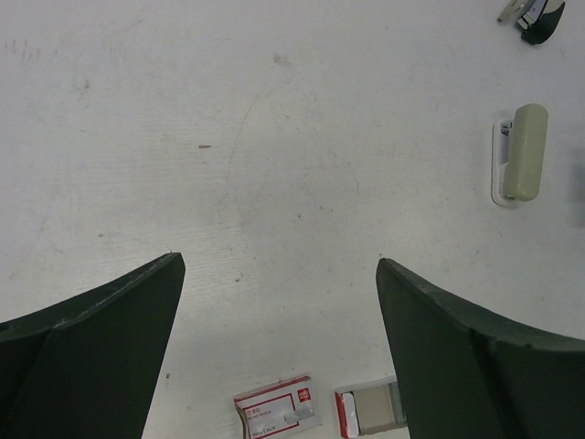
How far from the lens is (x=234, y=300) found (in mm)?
321

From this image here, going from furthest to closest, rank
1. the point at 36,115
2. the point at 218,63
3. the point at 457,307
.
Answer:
the point at 218,63, the point at 36,115, the point at 457,307

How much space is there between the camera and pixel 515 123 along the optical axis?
38.3cm

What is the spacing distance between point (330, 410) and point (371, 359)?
0.190 ft

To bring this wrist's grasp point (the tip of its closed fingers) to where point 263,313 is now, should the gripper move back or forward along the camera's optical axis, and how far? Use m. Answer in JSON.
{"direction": "forward", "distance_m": 0.174}

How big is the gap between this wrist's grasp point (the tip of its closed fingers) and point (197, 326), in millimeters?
192

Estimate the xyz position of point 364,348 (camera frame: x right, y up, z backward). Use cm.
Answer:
(6.9, -11.7, -33.4)

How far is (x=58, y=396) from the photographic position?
0.072 metres

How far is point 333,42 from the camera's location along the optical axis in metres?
0.402

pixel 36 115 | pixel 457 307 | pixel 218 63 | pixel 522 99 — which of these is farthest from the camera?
pixel 522 99

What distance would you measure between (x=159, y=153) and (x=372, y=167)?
0.213 m

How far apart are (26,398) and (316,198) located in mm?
308

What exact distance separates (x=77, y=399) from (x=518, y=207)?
1.471 feet

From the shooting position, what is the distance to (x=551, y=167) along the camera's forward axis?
42.4 centimetres

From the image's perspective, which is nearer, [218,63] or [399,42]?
[218,63]

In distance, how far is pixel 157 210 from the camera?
0.325 m

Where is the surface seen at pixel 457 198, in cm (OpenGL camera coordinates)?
(18.1, 2.7, -38.9)

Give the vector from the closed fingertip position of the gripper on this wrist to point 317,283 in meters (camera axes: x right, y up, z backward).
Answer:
(0.030, -0.039, -0.190)

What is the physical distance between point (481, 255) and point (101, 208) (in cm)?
37.9

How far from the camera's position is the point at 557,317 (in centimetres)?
38.1

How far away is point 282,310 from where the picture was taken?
12.90 inches

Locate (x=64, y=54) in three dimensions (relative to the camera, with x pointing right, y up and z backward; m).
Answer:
(-0.216, 0.161, -0.338)

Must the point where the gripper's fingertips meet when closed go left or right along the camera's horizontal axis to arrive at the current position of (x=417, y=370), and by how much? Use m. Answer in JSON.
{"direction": "right", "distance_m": 0.041}

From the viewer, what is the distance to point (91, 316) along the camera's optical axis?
84 millimetres

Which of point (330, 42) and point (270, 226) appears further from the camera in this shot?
point (330, 42)

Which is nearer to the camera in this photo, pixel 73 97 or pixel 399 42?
pixel 73 97

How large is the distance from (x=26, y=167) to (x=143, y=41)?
16.4cm
